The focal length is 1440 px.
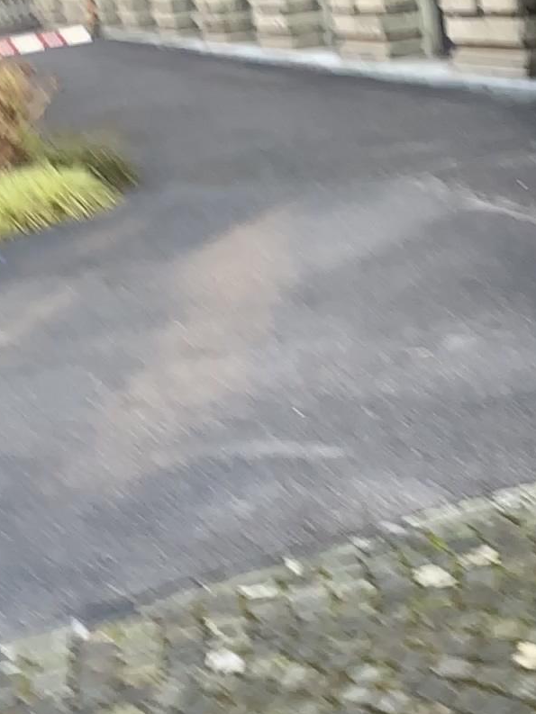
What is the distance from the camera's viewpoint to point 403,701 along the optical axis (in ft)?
9.79

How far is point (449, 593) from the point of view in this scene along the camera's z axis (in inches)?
134

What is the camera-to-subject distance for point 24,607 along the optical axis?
3737 mm

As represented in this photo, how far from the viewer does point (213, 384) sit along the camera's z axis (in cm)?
488

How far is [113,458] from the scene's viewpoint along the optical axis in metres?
4.49

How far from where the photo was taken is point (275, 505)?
13.2ft
